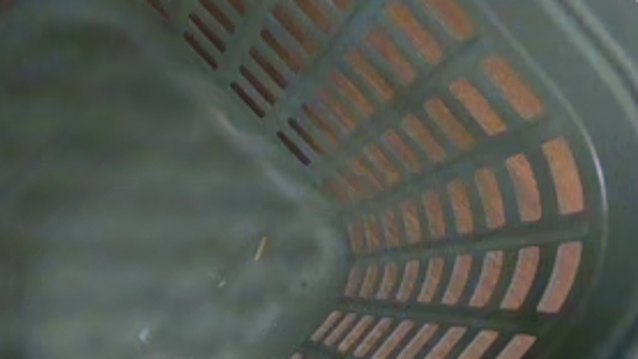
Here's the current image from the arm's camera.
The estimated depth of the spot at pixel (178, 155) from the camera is 0.431 m.
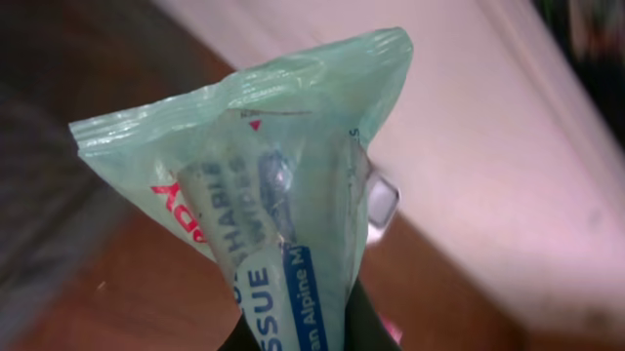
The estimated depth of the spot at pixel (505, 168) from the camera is 0.534 m.
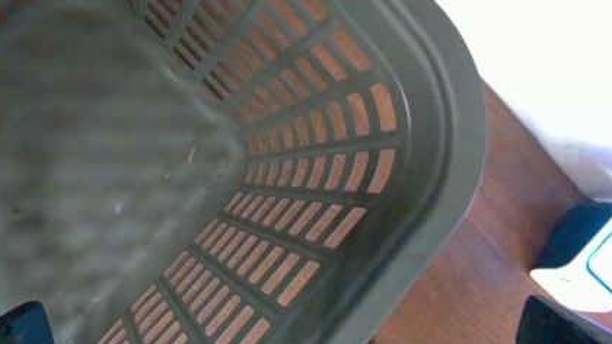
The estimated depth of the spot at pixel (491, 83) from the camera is 0.591 m.
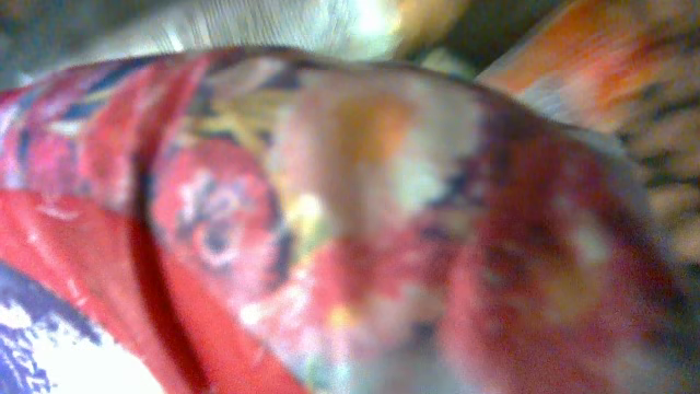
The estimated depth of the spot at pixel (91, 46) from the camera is 0.178 m.
